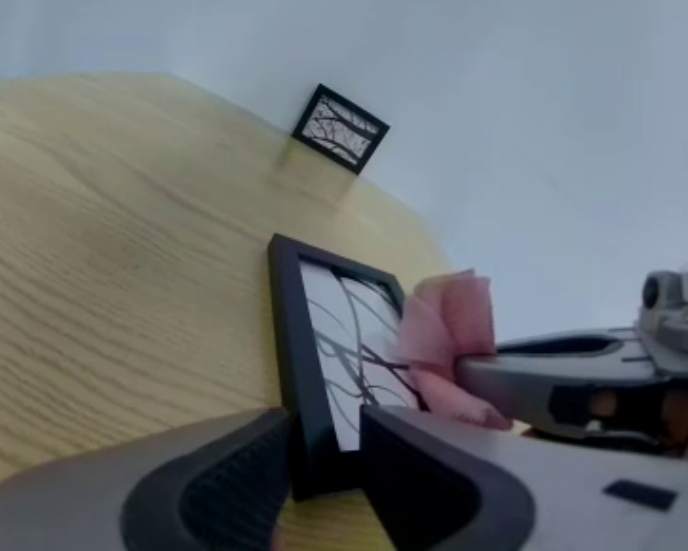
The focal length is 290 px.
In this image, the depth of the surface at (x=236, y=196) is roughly 22.1cm.
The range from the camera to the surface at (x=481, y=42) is 39.7cm.
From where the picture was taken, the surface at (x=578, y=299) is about 71.3cm away.
